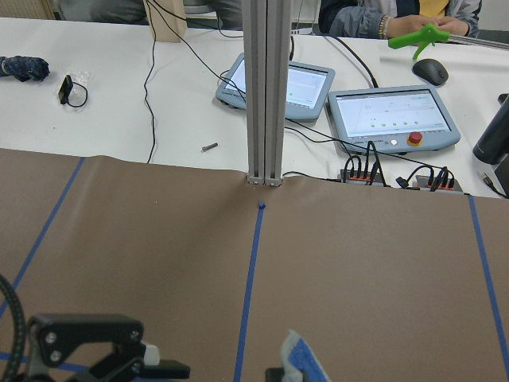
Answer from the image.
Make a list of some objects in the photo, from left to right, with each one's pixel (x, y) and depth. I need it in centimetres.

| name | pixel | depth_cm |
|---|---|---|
| metal screw | [56, 356] | 29.0 |
| aluminum profile post | [266, 23] | 47.0 |
| power strip | [377, 181] | 79.3 |
| power strip | [421, 183] | 83.1 |
| green clamp | [429, 34] | 106.0 |
| black computer mouse | [432, 71] | 107.0 |

